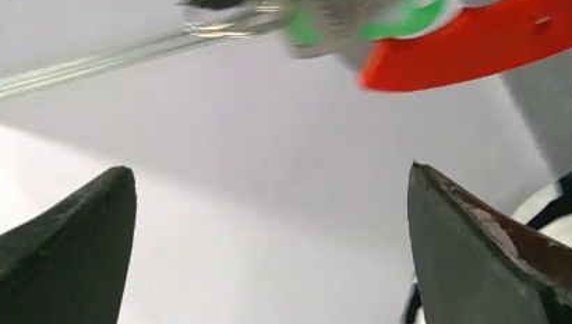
pixel (x=514, y=76) camera range: 831 mm.
estimated depth of pixel (x=196, y=66): 1013 mm.
pixel (x=18, y=101) distance to camera: 1034 mm.
